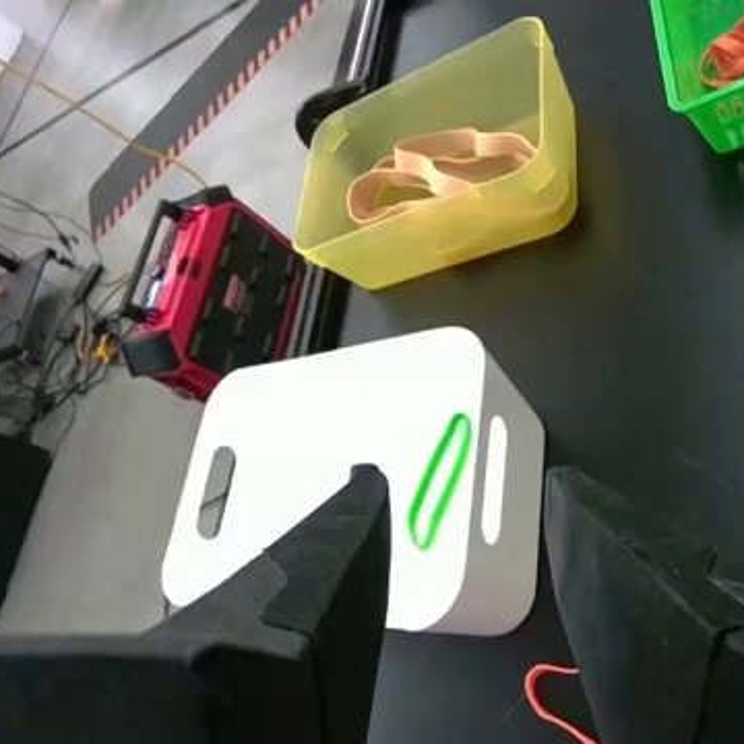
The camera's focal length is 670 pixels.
Where is the white basket @ 327,432 left-right relative to the gripper fingers, and how far? Reply in plain English.
Something like 6.4 cm left.
How far in the gripper's pointing direction does the white basket @ 327,432 lie beyond the fingertips? Reply in plain English.
Around 30.0 cm forward.
